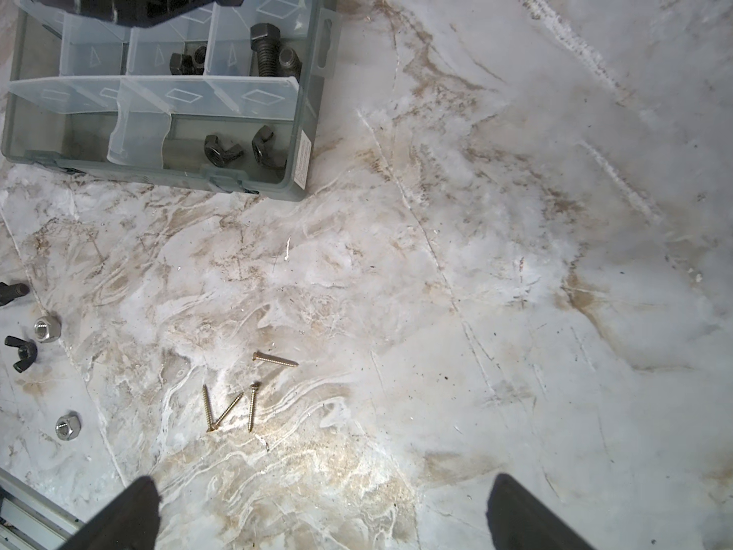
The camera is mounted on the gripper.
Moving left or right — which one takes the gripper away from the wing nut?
right
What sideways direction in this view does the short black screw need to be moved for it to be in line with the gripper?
right
